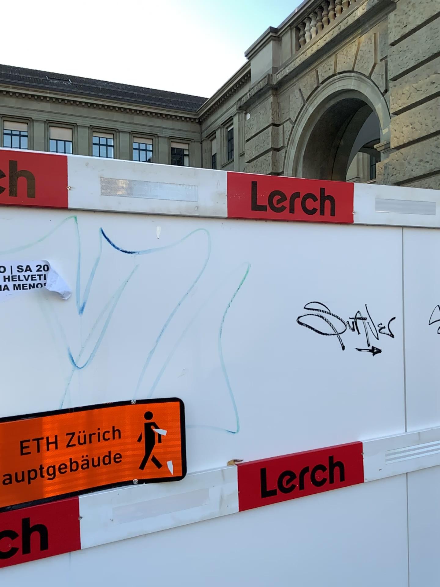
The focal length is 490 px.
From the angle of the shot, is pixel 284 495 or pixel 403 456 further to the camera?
pixel 403 456

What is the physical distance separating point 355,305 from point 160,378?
2.60ft

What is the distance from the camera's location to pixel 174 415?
4.78ft

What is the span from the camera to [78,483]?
4.53ft

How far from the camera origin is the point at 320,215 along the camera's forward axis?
1738 mm

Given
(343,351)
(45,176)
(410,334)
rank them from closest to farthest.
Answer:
(45,176), (343,351), (410,334)

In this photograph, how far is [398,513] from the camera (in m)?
1.88

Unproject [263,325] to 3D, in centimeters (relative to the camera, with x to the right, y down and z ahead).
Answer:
(15, 13, 166)

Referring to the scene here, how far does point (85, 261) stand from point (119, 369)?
0.33m

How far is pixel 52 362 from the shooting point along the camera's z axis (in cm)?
138

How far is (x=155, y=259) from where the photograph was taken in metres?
1.49

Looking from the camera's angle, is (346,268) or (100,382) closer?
(100,382)

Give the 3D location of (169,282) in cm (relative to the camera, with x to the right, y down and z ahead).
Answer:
(-15, -2, 151)

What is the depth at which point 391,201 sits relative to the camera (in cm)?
187

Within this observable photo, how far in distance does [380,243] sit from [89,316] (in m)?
1.12

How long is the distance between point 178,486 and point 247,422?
0.30 metres

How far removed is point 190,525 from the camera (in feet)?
4.99

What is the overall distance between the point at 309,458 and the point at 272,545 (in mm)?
310

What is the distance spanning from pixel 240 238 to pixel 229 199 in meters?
0.13

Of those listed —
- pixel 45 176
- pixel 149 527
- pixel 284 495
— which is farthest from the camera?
pixel 284 495

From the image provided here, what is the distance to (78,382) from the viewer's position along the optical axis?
1.41 meters

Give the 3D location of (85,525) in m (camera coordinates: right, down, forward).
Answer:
(-0.38, 0.67, 1.37)

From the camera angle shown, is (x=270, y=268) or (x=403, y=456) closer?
(x=270, y=268)
